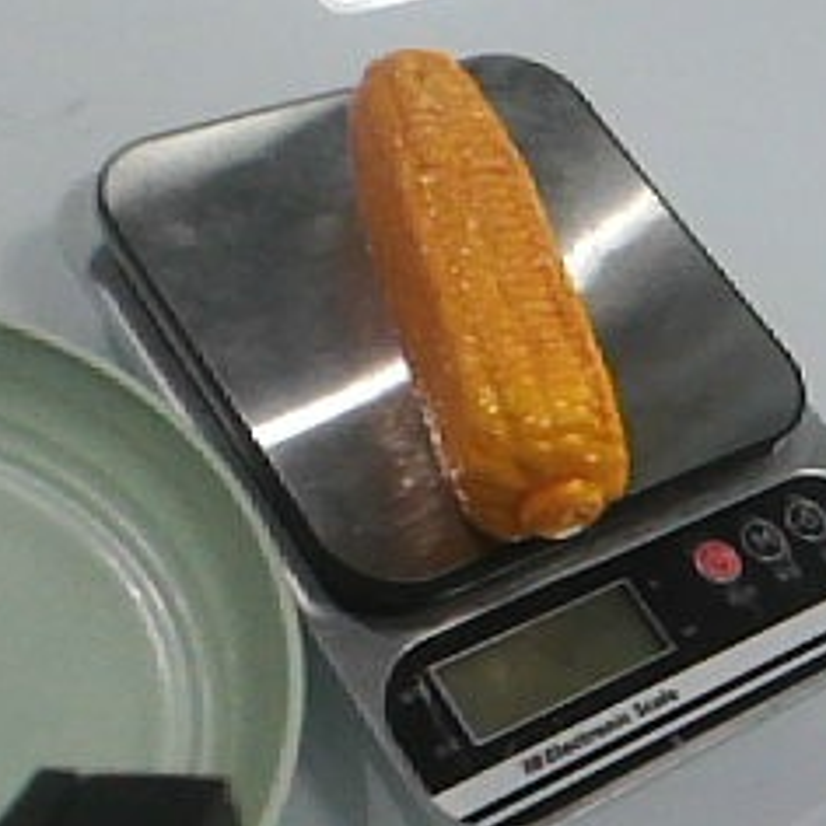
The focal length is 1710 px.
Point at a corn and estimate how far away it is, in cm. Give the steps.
Pixel: (491, 320)
Endpoints: (397, 323), (562, 266)
Apparent span = sqrt((562 - 397)**2 + (323 - 266)**2) = 175 px
Real span ~ 4.0 cm
Depth = focal length * real span / apparent span = 1710 * 4.0 / 175 = 39.1 cm
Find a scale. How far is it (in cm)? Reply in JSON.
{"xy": [530, 677], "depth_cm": 38.1}
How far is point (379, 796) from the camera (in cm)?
38.3
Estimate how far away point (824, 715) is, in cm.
42.7
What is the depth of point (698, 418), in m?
0.421
